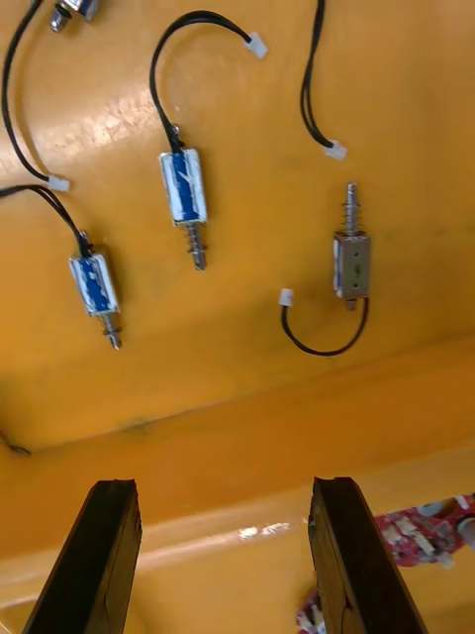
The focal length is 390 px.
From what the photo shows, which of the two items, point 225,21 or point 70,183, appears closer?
point 225,21

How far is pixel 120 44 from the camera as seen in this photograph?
0.149 meters

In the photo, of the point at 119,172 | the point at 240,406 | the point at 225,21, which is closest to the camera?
the point at 225,21

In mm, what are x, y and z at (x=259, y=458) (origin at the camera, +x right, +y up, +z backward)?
(15, -72, -184)

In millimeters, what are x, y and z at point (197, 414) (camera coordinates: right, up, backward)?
(-18, -61, -223)

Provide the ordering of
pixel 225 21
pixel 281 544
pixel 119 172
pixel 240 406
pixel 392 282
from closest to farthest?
pixel 225 21, pixel 119 172, pixel 392 282, pixel 240 406, pixel 281 544

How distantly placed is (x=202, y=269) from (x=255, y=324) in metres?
0.043

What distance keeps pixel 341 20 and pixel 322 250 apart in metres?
0.092

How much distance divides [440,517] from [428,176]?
0.739 feet

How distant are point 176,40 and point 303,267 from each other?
11.0 centimetres

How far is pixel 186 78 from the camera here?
0.509ft

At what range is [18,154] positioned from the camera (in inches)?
6.34

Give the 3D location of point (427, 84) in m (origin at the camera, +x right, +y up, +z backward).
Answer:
(0.083, 0.092, -0.160)

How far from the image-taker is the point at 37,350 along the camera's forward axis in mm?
203

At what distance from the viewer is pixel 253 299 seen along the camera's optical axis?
0.197 metres

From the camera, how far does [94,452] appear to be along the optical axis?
8.70 inches

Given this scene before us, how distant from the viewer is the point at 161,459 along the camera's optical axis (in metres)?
0.202

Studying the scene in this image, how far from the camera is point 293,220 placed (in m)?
0.181

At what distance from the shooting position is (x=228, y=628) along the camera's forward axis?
0.319 metres

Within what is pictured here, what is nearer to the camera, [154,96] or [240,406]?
[154,96]

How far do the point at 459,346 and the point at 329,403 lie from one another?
79 mm

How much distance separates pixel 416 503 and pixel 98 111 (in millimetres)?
216

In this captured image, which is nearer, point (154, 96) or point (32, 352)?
point (154, 96)
